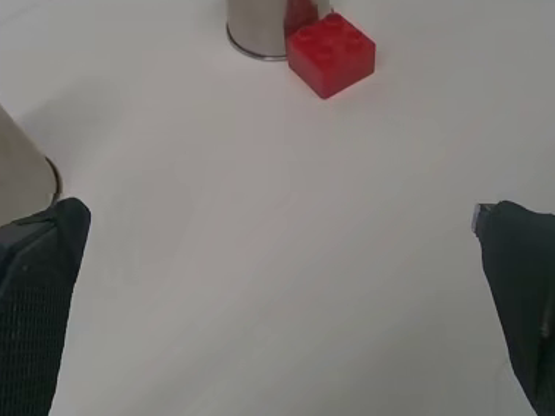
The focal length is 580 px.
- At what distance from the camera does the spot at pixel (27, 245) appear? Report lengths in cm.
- I'd say 7.5 centimetres.
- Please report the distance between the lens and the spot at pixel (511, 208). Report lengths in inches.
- Depth: 3.8 inches.
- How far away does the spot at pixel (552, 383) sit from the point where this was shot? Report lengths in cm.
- About 8.1 centimetres from the camera.
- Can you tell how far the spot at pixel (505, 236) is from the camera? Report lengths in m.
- Maybe 0.093 metres.
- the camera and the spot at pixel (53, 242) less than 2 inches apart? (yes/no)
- no
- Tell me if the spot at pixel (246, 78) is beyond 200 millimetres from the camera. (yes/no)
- yes
